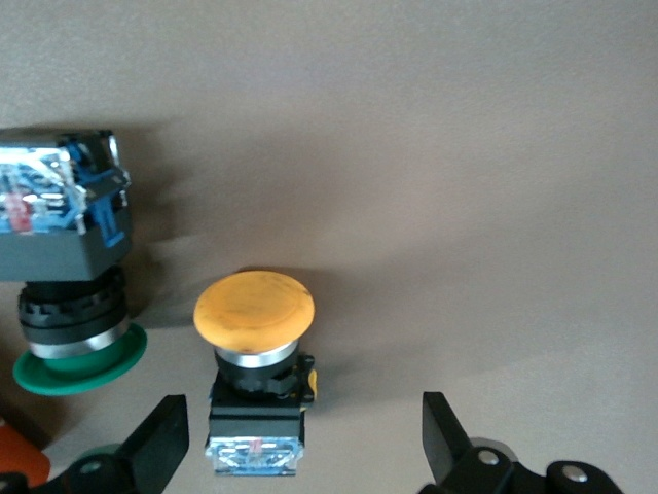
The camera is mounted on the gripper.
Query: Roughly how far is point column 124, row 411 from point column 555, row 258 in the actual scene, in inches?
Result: Estimated: 7.5 inches.
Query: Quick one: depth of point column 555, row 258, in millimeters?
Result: About 152 millimeters from the camera.
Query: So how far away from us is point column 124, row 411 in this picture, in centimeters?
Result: Close to 17.5 centimeters.
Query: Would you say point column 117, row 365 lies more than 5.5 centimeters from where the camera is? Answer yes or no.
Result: Yes.
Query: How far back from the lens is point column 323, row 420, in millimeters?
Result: It's 184 millimeters away.
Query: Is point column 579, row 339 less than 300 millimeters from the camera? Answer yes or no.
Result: Yes.
